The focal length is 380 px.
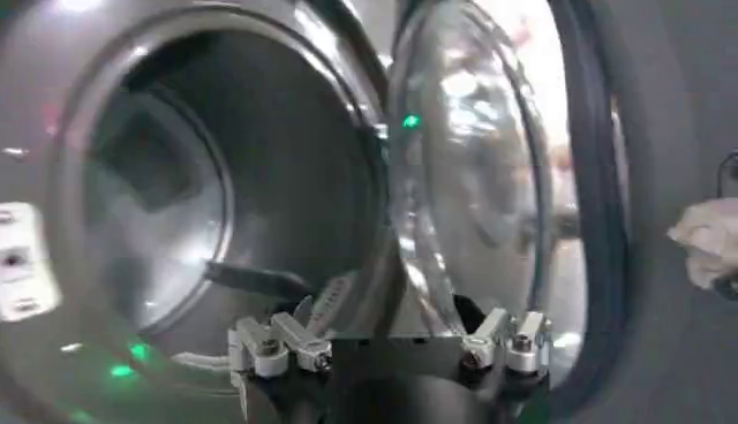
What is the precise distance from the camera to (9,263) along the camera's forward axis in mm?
271

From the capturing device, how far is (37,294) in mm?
284

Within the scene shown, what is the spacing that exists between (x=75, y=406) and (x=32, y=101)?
238mm

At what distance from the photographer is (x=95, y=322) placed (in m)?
0.32

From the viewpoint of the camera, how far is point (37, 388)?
28.4 centimetres

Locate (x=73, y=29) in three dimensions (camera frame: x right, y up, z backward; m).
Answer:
(-0.232, 0.147, -0.295)

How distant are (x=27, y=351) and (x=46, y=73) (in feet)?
0.68

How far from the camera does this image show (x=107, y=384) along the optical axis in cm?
32.4

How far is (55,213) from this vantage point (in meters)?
0.30

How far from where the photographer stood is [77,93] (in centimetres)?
30.7

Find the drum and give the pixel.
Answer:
(173, 196)

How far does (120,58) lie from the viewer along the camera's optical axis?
332 mm

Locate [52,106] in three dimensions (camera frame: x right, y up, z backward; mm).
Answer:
(-245, 85, -291)

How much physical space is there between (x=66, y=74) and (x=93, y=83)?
0.02 metres
